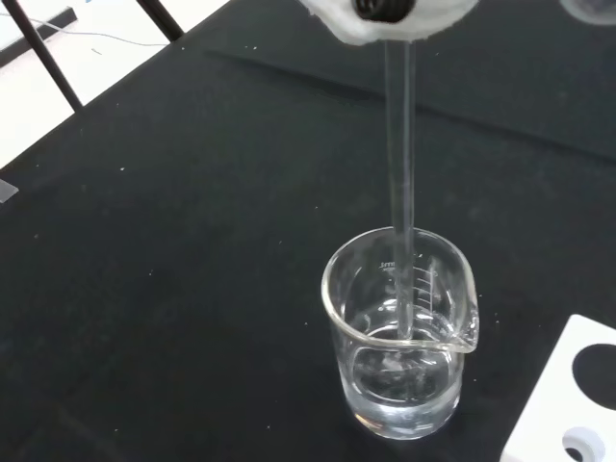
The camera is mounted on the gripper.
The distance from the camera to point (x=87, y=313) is 40.6 cm.
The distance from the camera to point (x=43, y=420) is 35.5 cm.
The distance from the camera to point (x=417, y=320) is 32.4 cm.
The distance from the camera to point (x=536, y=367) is 33.6 cm.
